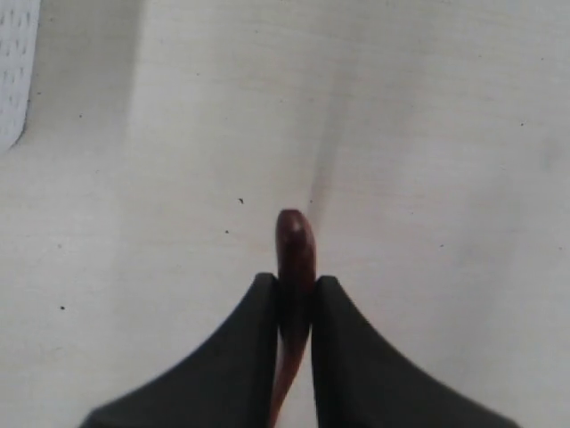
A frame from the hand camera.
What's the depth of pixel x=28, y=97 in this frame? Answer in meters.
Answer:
The depth of pixel x=28, y=97 is 0.159 m.
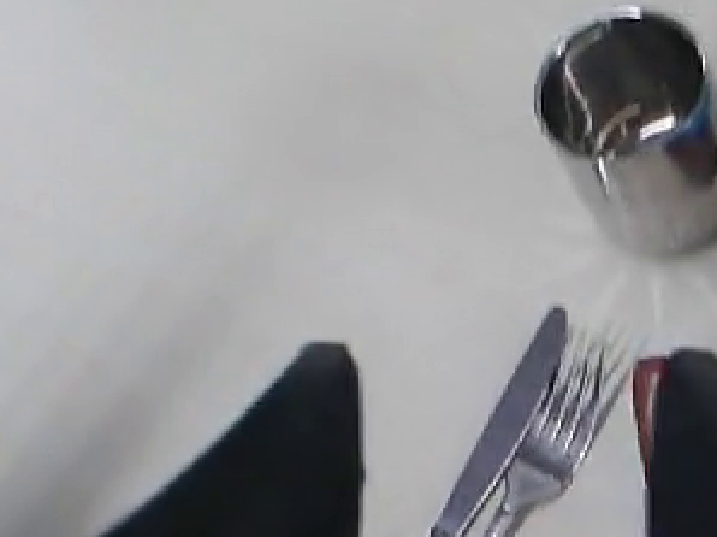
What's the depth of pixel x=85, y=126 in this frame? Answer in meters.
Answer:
The depth of pixel x=85, y=126 is 0.675 m.
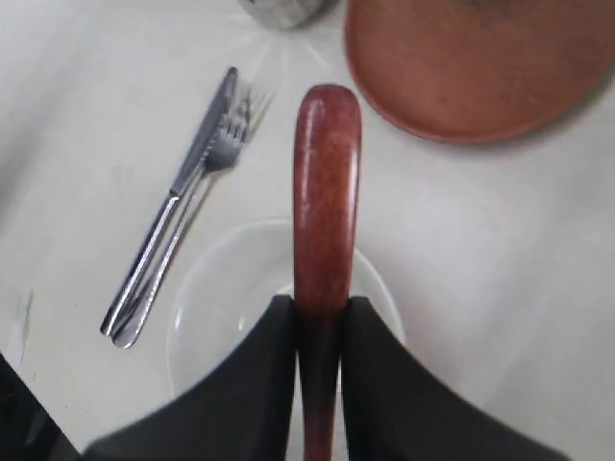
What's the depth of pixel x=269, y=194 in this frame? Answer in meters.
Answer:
The depth of pixel x=269, y=194 is 0.306 m.
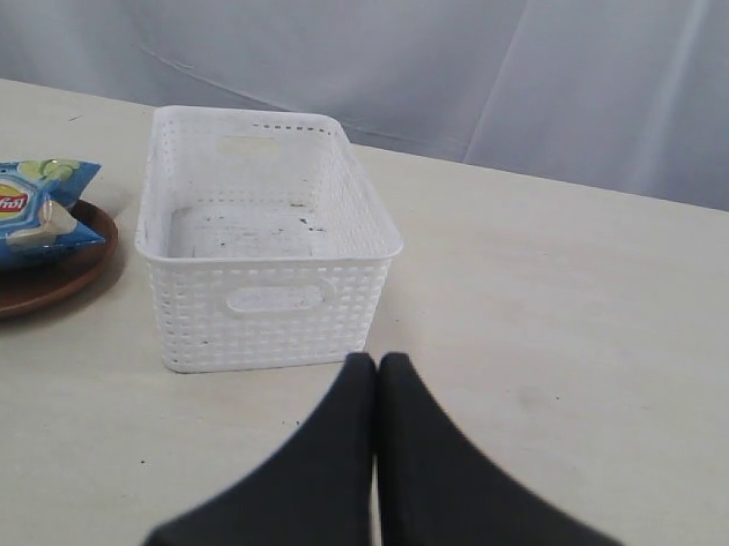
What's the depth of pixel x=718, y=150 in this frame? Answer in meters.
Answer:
The depth of pixel x=718, y=150 is 0.892 m.
